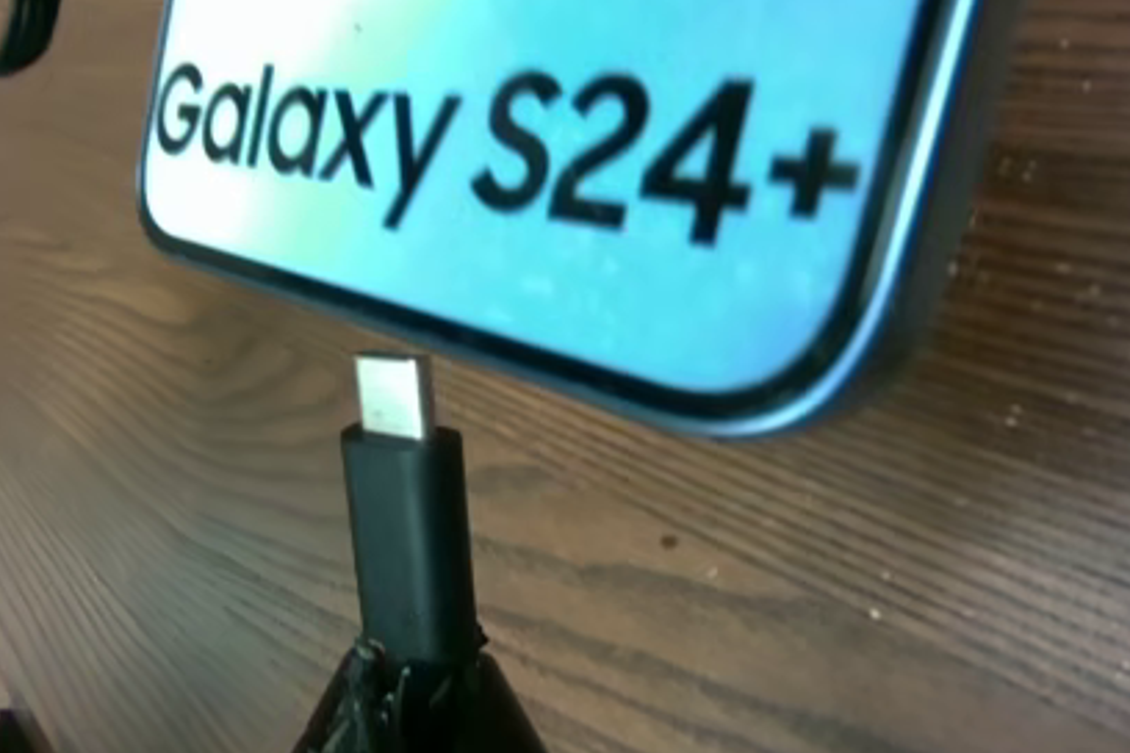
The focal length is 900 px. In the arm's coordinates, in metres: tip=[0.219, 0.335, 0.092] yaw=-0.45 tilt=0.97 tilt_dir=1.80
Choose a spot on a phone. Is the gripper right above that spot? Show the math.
Phone: at (571, 109)
Spot straight below the gripper: (825, 661)
Error right in the image ≈ 0.041 m (measured parallel to the ground, though from here the point appears left of the landing spot)
Error up in the image ≈ 0.037 m
Image right, in the arm's axes = (cos(yaw), sin(yaw)) = (cos(-0.45), sin(-0.45)) = (0.900, -0.435)
Image up, in the arm's axes = (-sin(yaw), cos(yaw)) = (0.435, 0.900)
Move = error right * image right + error up * image up = 0.041 * (0.900, -0.435) + 0.037 * (0.435, 0.900) = (0.053, 0.015) m
New position = tip + move = (0.219, 0.335) + (0.053, 0.015) = (0.272, 0.350) m
Distance to move = sqrt(0.053^2 + 0.015^2) = 0.055 m
Lined up (within 0.02 m)? 0.055 >= 0.02, so no
